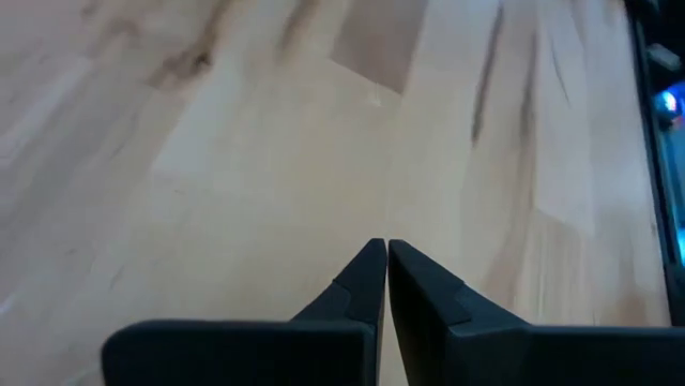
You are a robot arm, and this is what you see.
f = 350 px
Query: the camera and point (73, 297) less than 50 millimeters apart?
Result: No
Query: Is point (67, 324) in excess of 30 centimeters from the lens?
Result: No
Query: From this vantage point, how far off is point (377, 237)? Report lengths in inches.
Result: 6.1 inches
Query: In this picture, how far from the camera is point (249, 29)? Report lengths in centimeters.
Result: 17.3 centimeters
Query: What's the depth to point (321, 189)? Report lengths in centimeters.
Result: 15.4 centimeters
